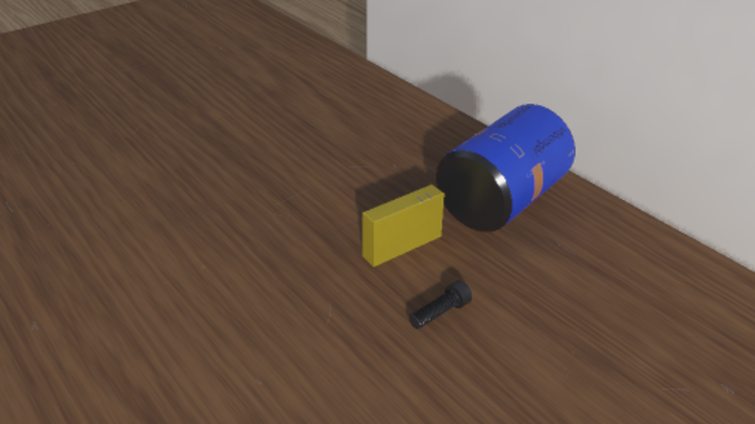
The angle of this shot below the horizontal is 37 deg.
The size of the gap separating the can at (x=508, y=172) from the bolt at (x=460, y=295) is 71 mm.
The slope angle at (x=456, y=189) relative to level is 90 deg.
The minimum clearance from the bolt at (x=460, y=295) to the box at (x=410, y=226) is 58 mm.
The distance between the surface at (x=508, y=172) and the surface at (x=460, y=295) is 108 mm.
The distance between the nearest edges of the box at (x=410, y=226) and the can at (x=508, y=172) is 17 mm.
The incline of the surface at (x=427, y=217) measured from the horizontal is 90 deg.
